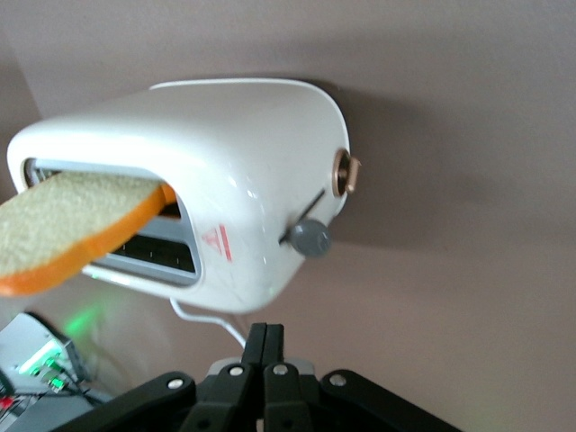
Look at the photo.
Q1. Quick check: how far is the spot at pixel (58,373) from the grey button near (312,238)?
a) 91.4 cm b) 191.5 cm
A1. a

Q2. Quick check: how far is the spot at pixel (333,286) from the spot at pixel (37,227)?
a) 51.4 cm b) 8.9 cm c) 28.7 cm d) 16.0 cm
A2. c

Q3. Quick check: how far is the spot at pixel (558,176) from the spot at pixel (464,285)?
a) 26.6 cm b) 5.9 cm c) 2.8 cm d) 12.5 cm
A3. d

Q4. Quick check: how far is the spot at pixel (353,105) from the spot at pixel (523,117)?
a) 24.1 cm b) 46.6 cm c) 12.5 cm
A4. c

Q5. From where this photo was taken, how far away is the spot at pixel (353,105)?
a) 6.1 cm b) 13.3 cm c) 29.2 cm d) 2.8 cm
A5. c

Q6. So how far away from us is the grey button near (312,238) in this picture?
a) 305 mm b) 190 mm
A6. b

